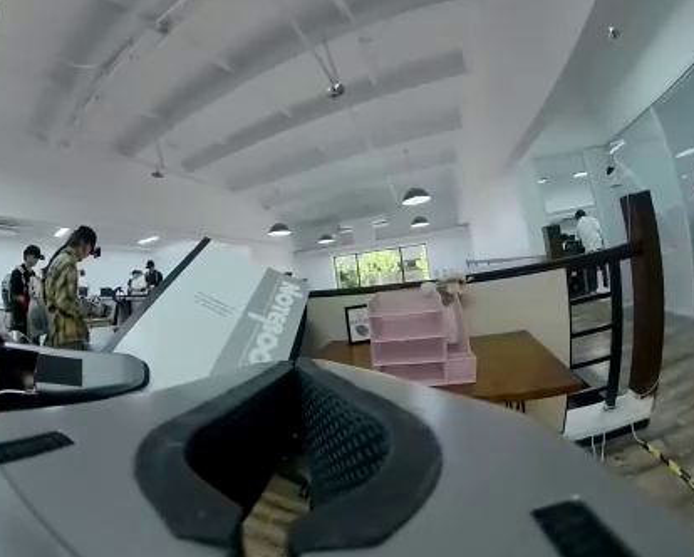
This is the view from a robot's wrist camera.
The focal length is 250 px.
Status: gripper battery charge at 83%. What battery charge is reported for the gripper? 83%
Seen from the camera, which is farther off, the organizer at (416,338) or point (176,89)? point (176,89)
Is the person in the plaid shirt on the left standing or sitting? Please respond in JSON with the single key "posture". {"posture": "standing"}
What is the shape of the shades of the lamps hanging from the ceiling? Dome-shaped
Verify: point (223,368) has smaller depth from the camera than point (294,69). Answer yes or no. Yes
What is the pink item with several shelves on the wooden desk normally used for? It is normally used for storing and organizing small items on a desk.
